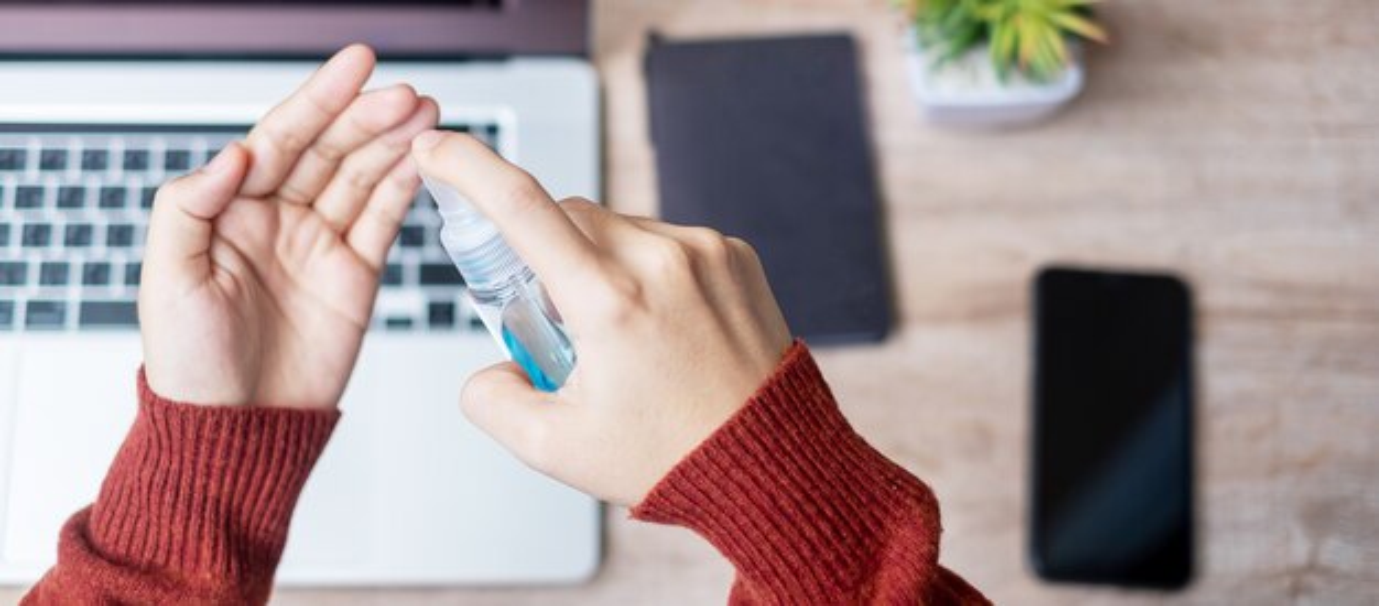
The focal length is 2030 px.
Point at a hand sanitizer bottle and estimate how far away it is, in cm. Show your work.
Pixel: (503, 291)
Edge pixels: (426, 177), (562, 384)
Span in pixels = sqrt((562 - 426)^2 + (384 - 177)^2) = 248 px
Real span: about 9.2 cm
Depth = focal length * real span / span in pixels = 2030 * 9.2 / 248 = 75.3 cm
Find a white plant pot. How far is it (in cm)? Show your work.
Pixel: (985, 89)
Edge pixels: (910, 82), (1076, 95)
Span in pixels = sqrt((1076 - 910)^2 + (95 - 82)^2) = 167 px
Real span: about 7.6 cm
Depth = focal length * real span / span in pixels = 2030 * 7.6 / 167 = 92.4 cm
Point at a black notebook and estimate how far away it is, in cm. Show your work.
Pixel: (776, 170)
Edge pixels: (703, 42), (873, 340)
Span in pixels = sqrt((873 - 703)^2 + (340 - 42)^2) = 343 px
Real span: about 15.9 cm
Depth = focal length * real span / span in pixels = 2030 * 15.9 / 343 = 94.1 cm
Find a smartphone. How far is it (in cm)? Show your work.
Pixel: (1111, 428)
Edge pixels: (1109, 272), (1117, 585)
Span in pixels = sqrt((1117 - 1109)^2 + (585 - 272)^2) = 313 px
Real span: about 14.2 cm
Depth = focal length * real span / span in pixels = 2030 * 14.2 / 313 = 92.1 cm
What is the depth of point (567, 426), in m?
0.731
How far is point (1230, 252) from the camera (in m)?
0.960
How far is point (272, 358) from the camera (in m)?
0.818
